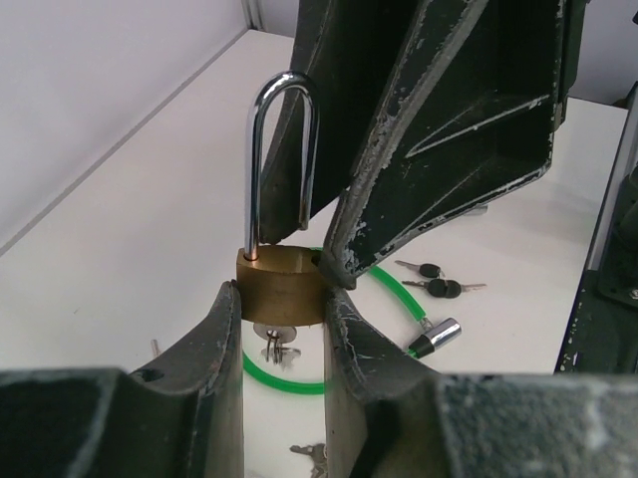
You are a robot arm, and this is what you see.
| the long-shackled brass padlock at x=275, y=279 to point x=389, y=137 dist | 0.053 metres |
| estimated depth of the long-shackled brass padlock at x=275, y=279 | 0.131 metres |
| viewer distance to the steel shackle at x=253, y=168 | 0.118 metres |
